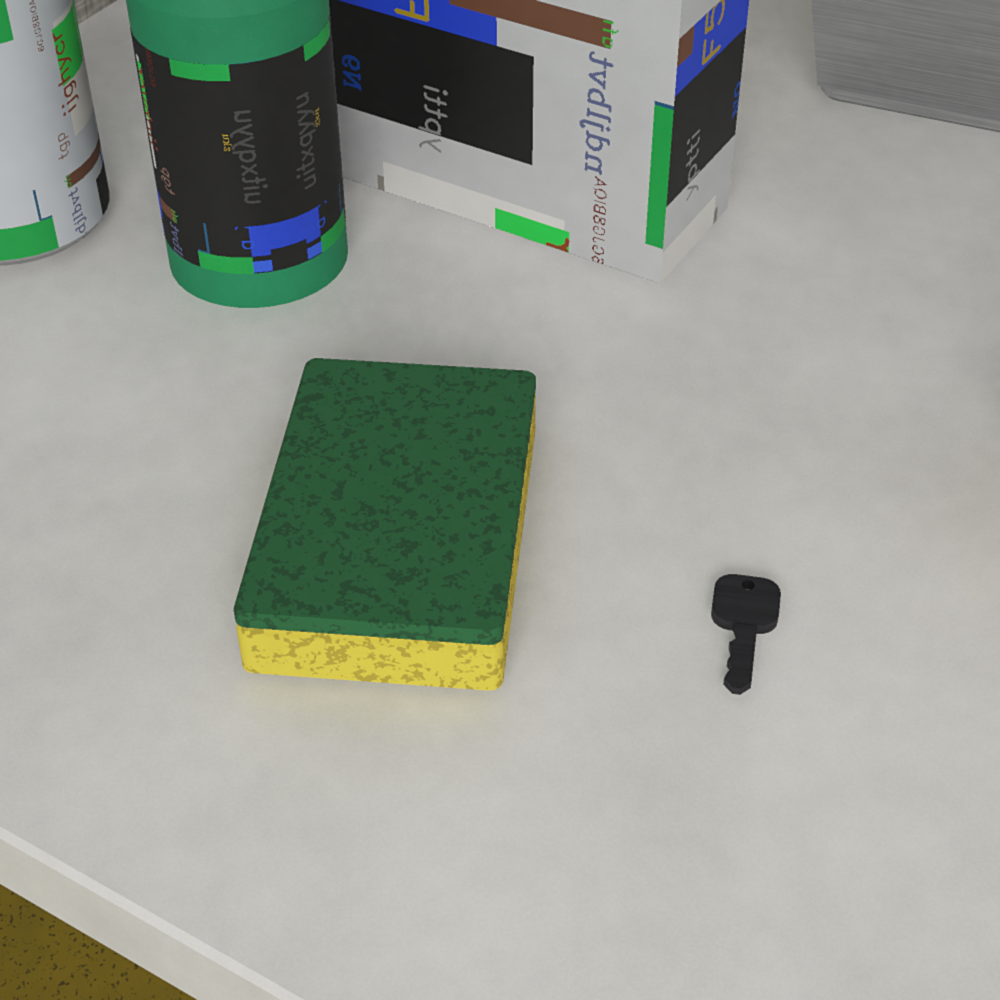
> For this photo, is the key located at x=744, y=621 or the surface at x=273, y=266 closer to the camera?
key located at x=744, y=621
> Please report the distance between the lens and the sponge located at x=392, y=526. Measure in centimetres. Just the number.
48.7
> Who is nearer to the camera, the surface at x=58, y=165 or the surface at x=748, y=102?
surface at x=58, y=165
> Could you estimate how far the surface at x=10, y=605 is from the camera, in centimetres? Just the number.
50.0
> Is the surface at x=303, y=620 set back farther from the camera than the surface at x=536, y=131?
nope
> Checking: how far is the surface at x=626, y=149 from my camera right now, in centimetres? Just the number.
58.8
> What's the length of the vector from the sponge located at x=392, y=526 to the key located at x=744, y=621, in centimetres? Just the number.
10.6
> The surface at x=303, y=620 is how far from the surface at x=748, y=102, in centimetres? Just the number.
35.8
